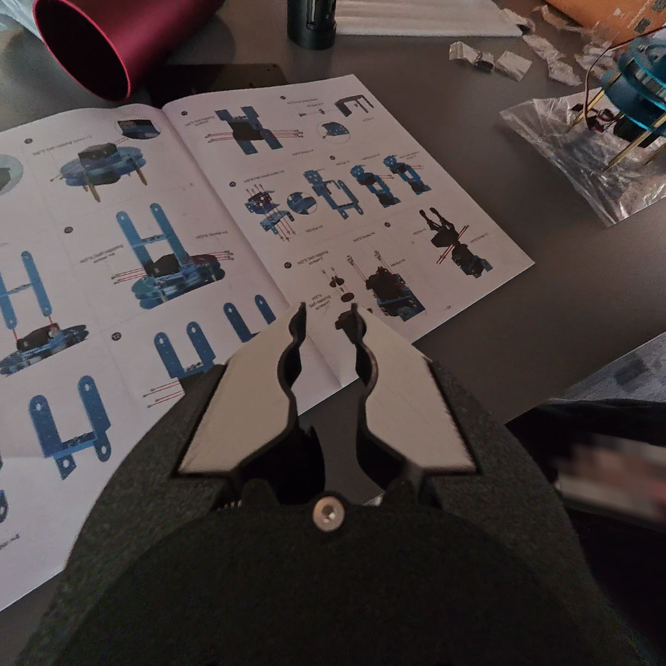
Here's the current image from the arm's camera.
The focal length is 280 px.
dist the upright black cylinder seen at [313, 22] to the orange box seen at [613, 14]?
0.515 m
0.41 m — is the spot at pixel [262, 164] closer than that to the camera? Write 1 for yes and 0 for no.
1
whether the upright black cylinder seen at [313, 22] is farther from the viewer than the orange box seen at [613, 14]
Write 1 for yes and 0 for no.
0
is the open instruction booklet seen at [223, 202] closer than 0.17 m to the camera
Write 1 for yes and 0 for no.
0
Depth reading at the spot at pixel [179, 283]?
0.178 m
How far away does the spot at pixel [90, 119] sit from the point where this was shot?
0.217 m
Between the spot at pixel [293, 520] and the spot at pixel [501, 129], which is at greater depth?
The spot at pixel [501, 129]
